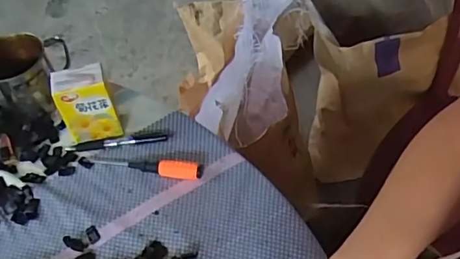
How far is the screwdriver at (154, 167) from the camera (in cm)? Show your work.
Opposite edges: (90, 162), (203, 169)
True size parallel to the image plane ≈ 14.5 cm
Size in pixels = √((203 - 90)² + (169 - 162)²) = 113 px
Focal length ≈ 490 px
Depth = focal length · true size / size in pixels = 490 · 14.5 / 113 = 62.9 cm
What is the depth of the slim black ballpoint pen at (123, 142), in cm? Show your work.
Opposite edges: (64, 149), (169, 135)
True size parallel to the image plane ≈ 14.2 cm
Size in pixels = √((169 - 64)² + (149 - 135)²) = 106 px
Depth = focal length · true size / size in pixels = 490 · 14.2 / 106 = 65.6 cm
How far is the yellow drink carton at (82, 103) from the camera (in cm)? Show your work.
Opposite edges: (72, 69), (97, 139)
True size parallel to the image plane ≈ 9.7 cm
Size in pixels = √((97 - 72)² + (139 - 69)²) = 74 px
Depth = focal length · true size / size in pixels = 490 · 9.7 / 74 = 64.2 cm
